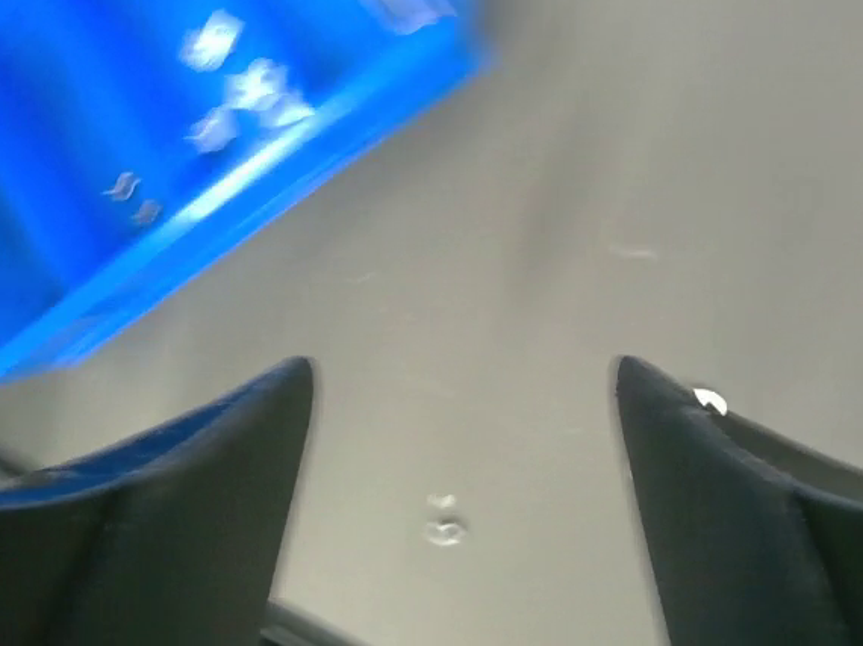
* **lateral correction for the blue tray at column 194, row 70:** left
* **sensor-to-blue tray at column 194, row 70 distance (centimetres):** 34.6
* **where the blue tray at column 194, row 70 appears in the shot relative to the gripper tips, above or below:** above
